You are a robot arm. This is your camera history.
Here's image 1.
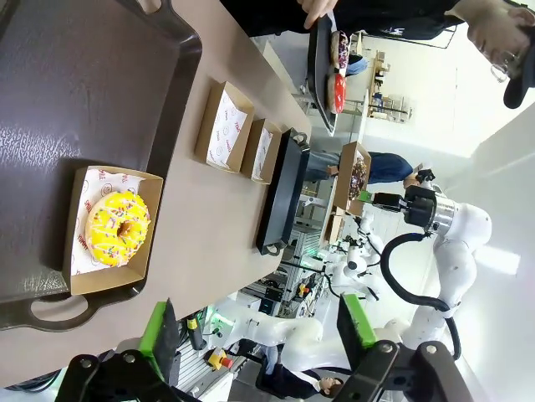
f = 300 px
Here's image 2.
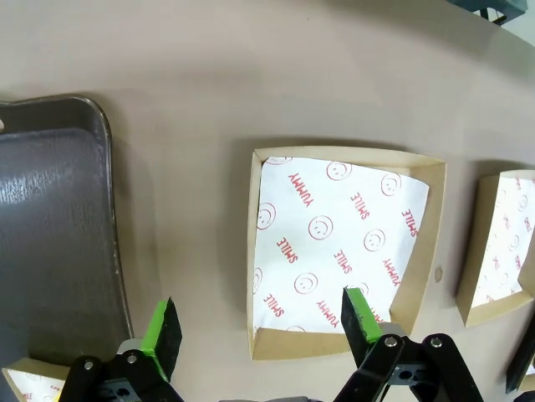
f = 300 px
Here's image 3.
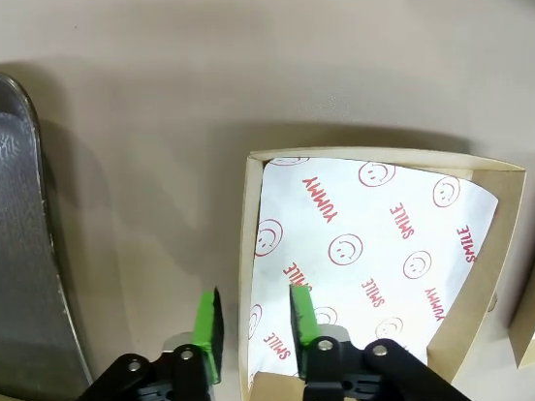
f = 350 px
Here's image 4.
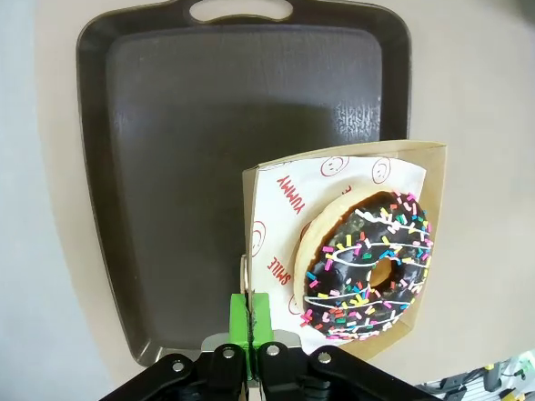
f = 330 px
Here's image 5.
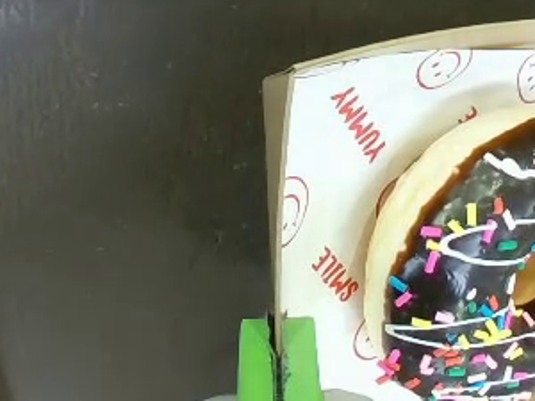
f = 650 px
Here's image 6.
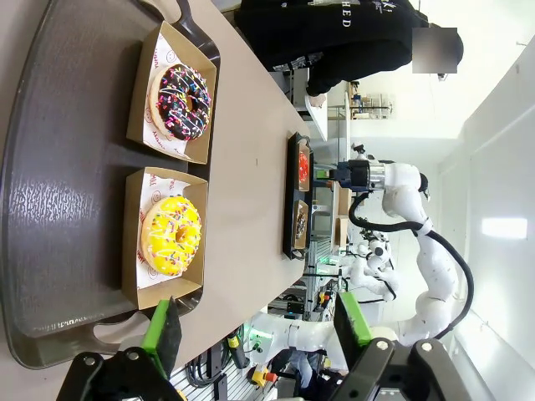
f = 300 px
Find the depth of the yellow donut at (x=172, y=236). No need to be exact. 324 mm
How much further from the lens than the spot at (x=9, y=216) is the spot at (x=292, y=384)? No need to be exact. 2994 mm
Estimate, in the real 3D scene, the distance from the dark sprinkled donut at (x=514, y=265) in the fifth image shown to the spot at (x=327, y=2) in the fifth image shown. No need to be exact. 99 mm
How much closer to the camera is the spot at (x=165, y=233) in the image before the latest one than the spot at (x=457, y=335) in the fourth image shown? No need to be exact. 160 mm
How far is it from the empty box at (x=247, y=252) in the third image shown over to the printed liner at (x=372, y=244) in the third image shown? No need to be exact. 65 mm
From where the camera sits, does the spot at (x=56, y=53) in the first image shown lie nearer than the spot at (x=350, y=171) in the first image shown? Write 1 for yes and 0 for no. 1
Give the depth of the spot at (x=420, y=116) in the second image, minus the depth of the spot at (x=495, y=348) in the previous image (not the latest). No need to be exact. 35 mm
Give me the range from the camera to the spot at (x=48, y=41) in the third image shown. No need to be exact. 125 mm
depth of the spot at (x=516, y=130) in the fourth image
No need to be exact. 296 mm
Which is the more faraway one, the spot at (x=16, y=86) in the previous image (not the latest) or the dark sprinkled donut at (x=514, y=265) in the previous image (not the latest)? the spot at (x=16, y=86) in the previous image (not the latest)
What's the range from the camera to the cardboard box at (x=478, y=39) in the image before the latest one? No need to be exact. 138 mm
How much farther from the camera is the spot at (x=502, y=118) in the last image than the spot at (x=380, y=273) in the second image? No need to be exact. 2331 mm
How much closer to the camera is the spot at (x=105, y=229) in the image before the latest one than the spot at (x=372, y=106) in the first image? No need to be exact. 4387 mm
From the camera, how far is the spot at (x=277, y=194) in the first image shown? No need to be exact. 937 mm
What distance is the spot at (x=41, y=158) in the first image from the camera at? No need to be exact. 240 mm
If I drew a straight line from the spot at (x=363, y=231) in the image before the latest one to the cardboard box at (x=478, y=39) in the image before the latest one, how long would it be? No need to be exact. 52 mm
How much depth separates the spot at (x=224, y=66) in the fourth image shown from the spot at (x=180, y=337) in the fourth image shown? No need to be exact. 95 mm
